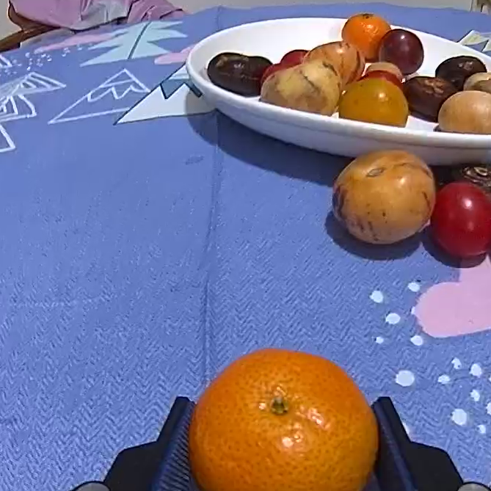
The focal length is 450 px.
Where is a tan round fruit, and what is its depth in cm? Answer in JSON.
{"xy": [384, 197], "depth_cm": 17.1}
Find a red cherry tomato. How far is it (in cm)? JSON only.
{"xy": [465, 223], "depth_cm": 17.8}
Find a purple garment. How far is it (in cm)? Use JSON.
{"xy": [78, 1], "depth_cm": 80.9}
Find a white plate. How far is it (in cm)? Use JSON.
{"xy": [270, 37], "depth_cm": 34.2}
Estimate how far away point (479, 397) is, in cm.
14.7
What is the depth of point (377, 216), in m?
0.17
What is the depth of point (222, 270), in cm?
18.5
